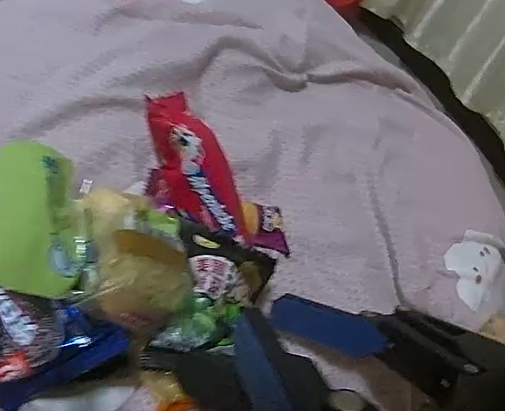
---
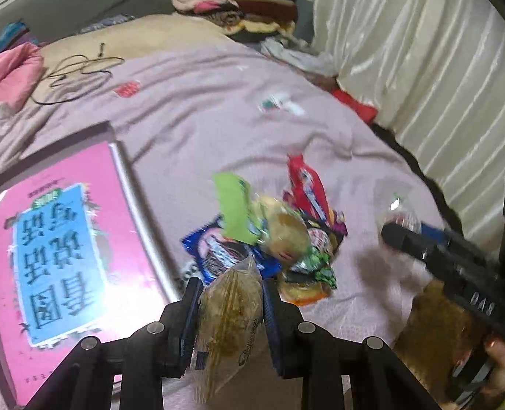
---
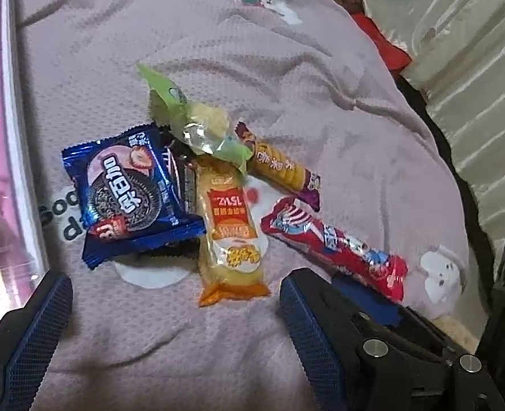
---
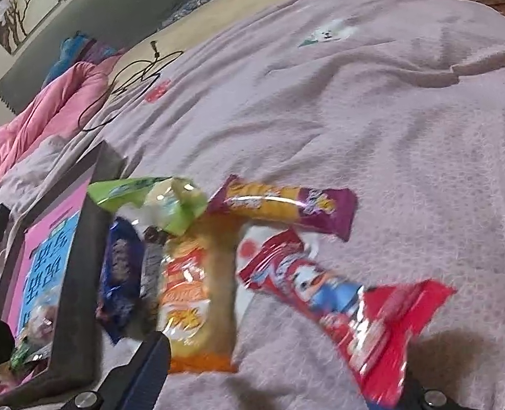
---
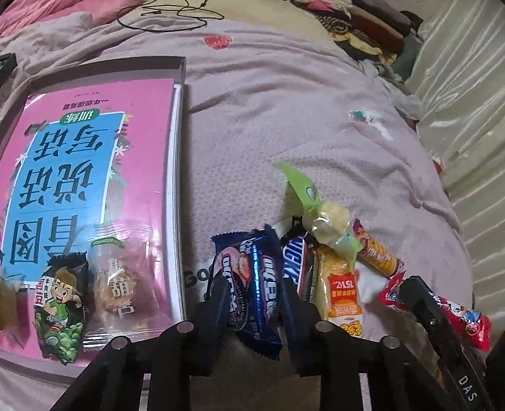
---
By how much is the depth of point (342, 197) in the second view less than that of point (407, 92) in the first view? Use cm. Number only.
13.9
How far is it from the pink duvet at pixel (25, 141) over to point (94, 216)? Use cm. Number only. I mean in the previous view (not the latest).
79.3
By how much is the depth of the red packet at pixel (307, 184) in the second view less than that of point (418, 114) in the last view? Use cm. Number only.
78.7
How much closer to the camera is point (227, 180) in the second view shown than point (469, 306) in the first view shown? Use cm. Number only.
10.8
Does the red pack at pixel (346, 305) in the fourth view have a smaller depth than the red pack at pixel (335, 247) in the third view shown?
Yes
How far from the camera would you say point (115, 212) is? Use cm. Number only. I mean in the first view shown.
17.0
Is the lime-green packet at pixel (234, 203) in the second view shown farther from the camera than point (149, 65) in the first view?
No
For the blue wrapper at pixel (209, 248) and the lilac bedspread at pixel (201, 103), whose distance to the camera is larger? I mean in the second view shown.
lilac bedspread
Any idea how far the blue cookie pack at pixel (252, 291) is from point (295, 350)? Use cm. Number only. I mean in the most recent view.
4.3
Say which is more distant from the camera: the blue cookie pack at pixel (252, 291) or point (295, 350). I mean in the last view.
blue cookie pack at pixel (252, 291)
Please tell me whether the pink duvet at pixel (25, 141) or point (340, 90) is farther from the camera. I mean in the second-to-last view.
pink duvet at pixel (25, 141)
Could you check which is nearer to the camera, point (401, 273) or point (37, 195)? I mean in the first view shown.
point (37, 195)
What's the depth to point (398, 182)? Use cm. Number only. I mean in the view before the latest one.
15.6
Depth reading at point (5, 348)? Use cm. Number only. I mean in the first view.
14.8
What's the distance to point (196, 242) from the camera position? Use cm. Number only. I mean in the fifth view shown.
15.5
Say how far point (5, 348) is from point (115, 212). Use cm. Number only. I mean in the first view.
7.3
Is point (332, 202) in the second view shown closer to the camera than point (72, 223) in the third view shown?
No
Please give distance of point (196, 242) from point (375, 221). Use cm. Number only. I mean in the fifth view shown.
18.2
